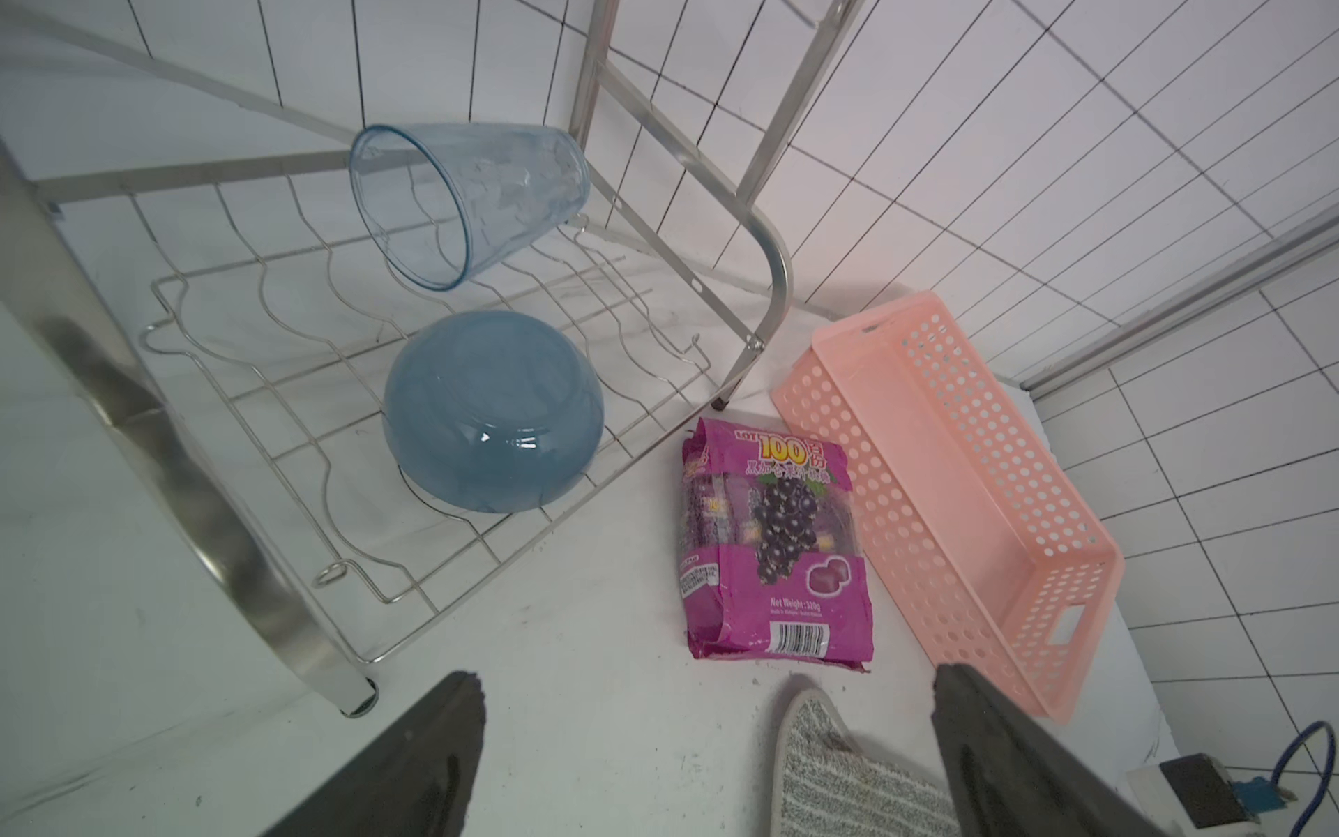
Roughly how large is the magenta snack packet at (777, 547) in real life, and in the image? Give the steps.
Real size: about 15.1 cm
Edge pixels: (774, 657), (781, 434)
Size in pixels = sqrt((781 - 774)^2 + (657 - 434)^2) = 223 px
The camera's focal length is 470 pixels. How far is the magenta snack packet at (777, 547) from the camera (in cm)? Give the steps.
Distance from the camera = focal length * real size / size in pixels = 470 * 15.1 / 223 = 31.8 cm
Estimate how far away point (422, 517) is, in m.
0.283
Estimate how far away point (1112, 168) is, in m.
0.477
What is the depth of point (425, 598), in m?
0.265
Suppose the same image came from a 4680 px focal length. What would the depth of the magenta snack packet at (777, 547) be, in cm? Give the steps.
Distance from the camera = focal length * real size / size in pixels = 4680 * 15.1 / 223 = 316.9 cm
